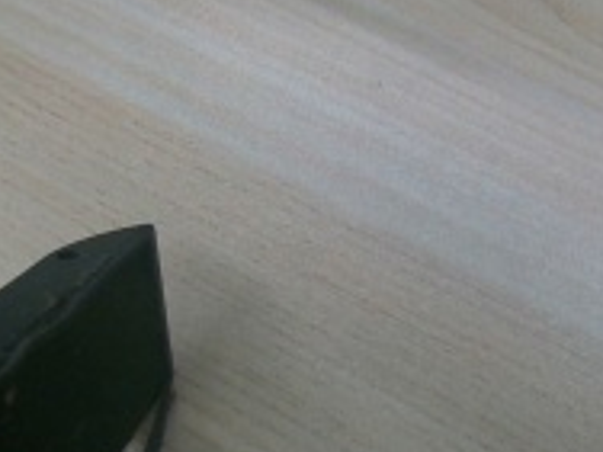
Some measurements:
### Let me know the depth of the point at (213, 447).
101 mm

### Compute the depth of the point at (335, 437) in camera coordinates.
98 mm

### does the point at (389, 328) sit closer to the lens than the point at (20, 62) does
Yes

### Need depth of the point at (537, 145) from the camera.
113 mm

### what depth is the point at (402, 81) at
123 mm

